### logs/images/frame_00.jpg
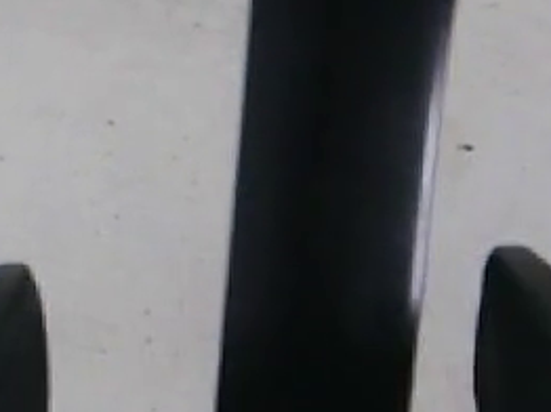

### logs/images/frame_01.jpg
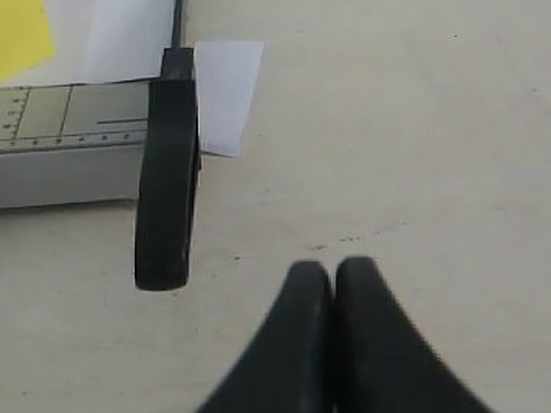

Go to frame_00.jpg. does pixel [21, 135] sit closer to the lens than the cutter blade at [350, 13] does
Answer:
No
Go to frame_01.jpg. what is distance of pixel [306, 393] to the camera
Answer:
Pixel [306, 393] sits about 3.3in away.
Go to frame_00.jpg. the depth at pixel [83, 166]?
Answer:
Maybe 6.7in.
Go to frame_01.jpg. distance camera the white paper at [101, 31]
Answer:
I'd estimate 16.5in.
